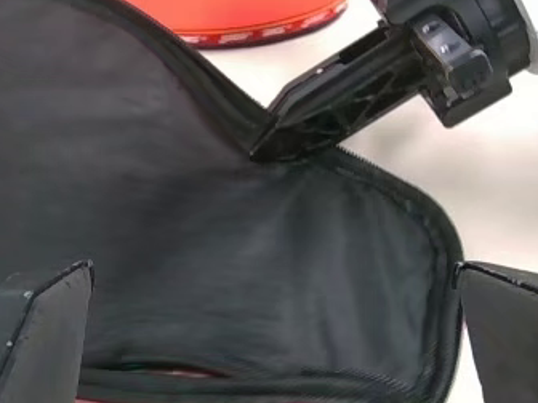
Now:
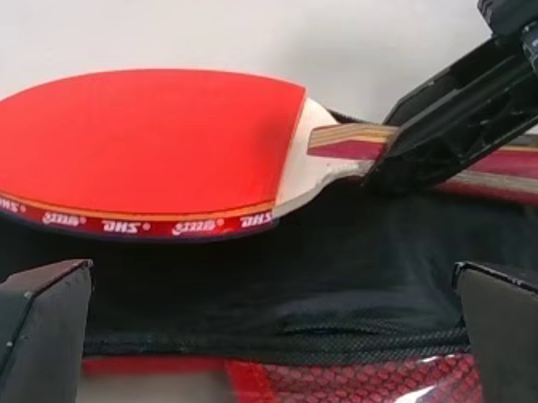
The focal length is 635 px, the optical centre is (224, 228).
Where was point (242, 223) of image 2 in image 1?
moved
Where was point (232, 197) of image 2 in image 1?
moved
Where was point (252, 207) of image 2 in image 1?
moved
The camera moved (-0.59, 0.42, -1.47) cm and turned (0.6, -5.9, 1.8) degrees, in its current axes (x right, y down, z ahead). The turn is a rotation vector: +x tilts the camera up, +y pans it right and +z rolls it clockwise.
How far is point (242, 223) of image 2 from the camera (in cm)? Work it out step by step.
In image 1: it moved, so can't triangulate
Estimated depth ≈ 21.2 cm
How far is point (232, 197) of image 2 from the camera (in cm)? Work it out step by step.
In image 1: it moved, so can't triangulate
Estimated depth ≈ 21.9 cm
